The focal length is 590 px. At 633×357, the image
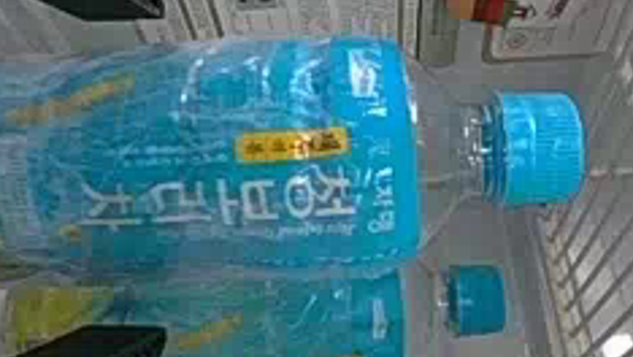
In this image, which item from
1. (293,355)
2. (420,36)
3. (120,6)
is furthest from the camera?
(420,36)

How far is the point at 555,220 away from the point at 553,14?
16.6 cm

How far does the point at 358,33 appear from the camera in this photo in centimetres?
30.3

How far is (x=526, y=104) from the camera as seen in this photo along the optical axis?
5.88 inches

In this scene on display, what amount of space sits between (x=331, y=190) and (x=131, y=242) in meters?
0.048

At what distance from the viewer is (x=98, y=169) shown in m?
0.135

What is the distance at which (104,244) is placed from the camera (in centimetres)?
14.1

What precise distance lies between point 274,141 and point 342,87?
0.020 meters

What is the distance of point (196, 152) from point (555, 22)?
0.226 meters

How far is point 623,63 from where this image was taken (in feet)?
0.896

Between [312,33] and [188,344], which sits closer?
[188,344]

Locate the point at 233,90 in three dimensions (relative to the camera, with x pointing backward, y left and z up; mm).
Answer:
(-136, 18, 20)

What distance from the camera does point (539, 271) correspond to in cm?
41.3

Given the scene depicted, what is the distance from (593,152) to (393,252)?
0.231m

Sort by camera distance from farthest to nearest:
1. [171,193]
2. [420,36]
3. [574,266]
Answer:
[574,266] → [420,36] → [171,193]

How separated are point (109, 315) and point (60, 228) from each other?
11.5cm

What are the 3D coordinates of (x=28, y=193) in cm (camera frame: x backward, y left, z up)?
(-13.8, 6.4, -0.3)

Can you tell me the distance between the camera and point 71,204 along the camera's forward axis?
0.137 metres

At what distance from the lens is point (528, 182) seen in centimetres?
14.7

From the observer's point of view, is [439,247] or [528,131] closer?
[528,131]

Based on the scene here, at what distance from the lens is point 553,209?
0.398 m

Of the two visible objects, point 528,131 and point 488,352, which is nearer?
point 528,131

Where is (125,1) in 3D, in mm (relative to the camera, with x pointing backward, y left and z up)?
(-152, 48, 45)
